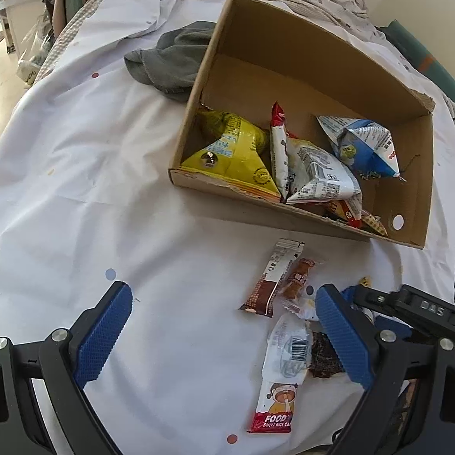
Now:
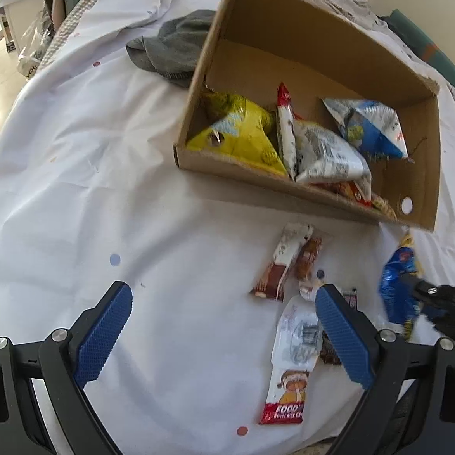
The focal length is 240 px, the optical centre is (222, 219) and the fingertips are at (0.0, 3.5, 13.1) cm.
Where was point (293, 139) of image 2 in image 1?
[286, 158]
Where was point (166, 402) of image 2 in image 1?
[160, 408]
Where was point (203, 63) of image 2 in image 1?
[199, 84]
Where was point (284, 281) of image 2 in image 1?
[273, 297]
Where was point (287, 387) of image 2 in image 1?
[276, 398]
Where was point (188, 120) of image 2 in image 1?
[184, 140]
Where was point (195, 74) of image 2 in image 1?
[190, 97]
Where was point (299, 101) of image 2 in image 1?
[293, 117]
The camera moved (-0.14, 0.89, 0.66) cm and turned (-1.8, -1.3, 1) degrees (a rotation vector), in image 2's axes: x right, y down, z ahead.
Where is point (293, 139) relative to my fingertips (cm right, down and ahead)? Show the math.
Same point in image 1: (286, 158)
Lens distortion: small
Without the rotation = (286, 158) rotated by (1.8, 1.3, -1) degrees = (291, 148)
Shift in y = 148 − 139 = 9 px, too small to triangulate
Depth ≈ 21.0 cm
Right of the camera ≈ 6.6 cm
Down from the camera ≈ -7.5 cm
From the fingertips = (right, down, depth) − fingertips = (6.6, -7.5, 21.0) − (0.0, 3.5, 13.1) = (6.6, -11.0, 7.9) cm
Would closing now pinch that exact spot? no
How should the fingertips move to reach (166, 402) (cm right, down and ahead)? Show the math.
Same point in image 1: (160, 408)
Lens distortion: too large to triangulate
Depth ≈ 15.0 cm
Right of the camera ≈ -4.6 cm
Down from the camera ≈ 15.1 cm
From the fingertips = (right, down, depth) − fingertips = (-4.6, 15.1, 15.0) − (0.0, 3.5, 13.1) = (-4.6, 11.6, 1.9) cm
Would closing now pinch that exact spot? no
